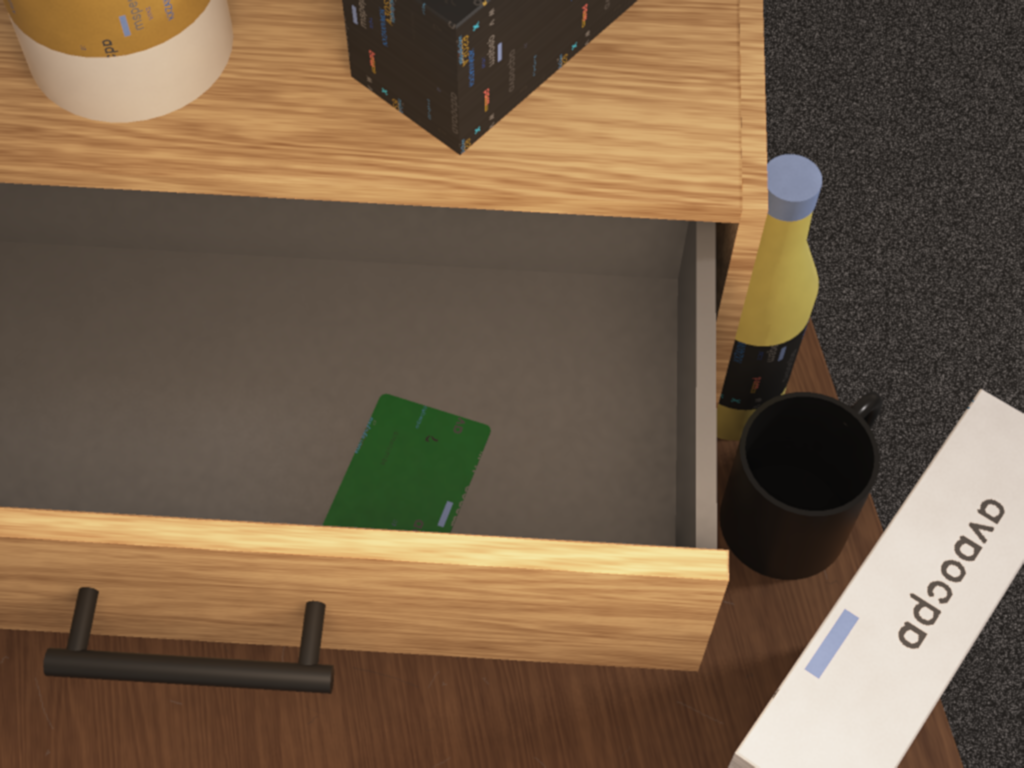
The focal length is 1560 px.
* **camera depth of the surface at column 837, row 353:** 178.1cm.
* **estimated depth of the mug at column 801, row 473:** 96.2cm.
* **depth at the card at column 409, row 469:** 69.5cm.
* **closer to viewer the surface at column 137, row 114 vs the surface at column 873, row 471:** The surface at column 137, row 114.
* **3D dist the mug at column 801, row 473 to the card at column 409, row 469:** 34.9cm.
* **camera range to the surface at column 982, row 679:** 159.0cm.
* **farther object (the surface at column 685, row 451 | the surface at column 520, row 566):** The surface at column 685, row 451.
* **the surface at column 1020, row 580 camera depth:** 164.4cm.
